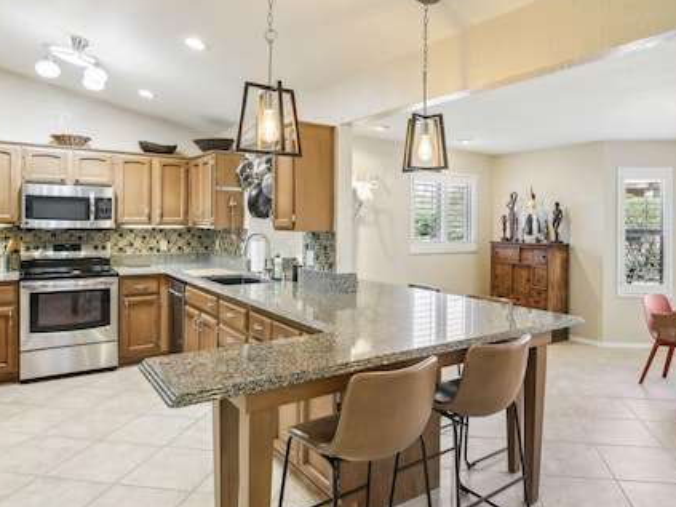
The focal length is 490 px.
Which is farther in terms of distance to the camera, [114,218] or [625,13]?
[114,218]

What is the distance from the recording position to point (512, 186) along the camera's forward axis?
659 centimetres

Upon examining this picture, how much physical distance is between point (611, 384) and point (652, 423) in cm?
85

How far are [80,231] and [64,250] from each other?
259 mm

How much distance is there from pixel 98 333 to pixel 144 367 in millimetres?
3469

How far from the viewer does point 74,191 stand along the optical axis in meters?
5.03

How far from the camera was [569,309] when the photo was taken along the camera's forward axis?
5.92 meters

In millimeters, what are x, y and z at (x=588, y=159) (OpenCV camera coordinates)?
(3026, -1136, 5592)

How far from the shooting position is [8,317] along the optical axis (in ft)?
15.2

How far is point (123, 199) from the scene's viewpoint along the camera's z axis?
536 centimetres

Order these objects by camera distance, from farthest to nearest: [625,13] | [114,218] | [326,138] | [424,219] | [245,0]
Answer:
1. [424,219]
2. [114,218]
3. [326,138]
4. [245,0]
5. [625,13]

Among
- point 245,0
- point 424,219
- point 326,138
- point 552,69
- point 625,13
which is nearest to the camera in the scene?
point 625,13

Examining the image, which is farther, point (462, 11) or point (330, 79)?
point (330, 79)

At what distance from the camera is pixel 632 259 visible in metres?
5.48

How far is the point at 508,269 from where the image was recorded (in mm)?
6160

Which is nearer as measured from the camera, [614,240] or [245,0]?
[245,0]

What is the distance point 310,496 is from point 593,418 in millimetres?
2205

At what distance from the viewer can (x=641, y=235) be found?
5436 mm

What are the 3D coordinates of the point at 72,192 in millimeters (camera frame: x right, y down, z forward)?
(-2505, -596, 5021)

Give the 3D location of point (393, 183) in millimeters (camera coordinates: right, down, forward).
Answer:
(692, -855, 5882)

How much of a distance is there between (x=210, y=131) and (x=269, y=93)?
13.3 feet

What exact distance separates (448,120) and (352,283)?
208cm

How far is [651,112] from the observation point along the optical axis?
13.2 feet
